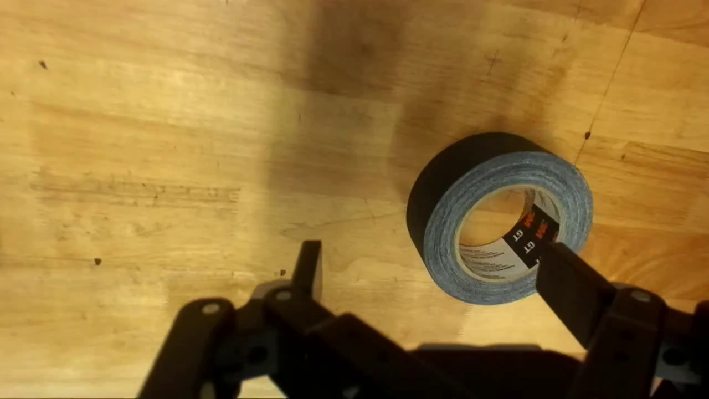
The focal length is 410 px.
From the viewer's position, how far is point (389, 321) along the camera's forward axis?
383mm

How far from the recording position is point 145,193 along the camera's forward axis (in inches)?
11.55

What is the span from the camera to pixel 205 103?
0.272 meters

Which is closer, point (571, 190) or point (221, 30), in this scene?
point (221, 30)

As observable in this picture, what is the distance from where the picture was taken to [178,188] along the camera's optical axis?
295 millimetres

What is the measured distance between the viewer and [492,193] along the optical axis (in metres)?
0.278

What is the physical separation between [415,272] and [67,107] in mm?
286

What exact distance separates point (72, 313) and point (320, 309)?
31.7cm

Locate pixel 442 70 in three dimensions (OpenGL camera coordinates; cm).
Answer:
(6.0, 9.2, -28.4)

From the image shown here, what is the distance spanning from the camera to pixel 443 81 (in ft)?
0.945

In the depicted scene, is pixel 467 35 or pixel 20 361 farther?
pixel 20 361

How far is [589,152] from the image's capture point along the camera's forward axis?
0.330 m

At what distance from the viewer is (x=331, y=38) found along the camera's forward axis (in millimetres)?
266

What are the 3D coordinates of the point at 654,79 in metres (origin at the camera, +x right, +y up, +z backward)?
(0.228, 0.093, -0.310)

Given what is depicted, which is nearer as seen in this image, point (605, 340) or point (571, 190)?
point (605, 340)

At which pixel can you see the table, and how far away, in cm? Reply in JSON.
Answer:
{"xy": [166, 138], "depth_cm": 27.9}

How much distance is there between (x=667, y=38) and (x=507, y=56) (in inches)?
4.81
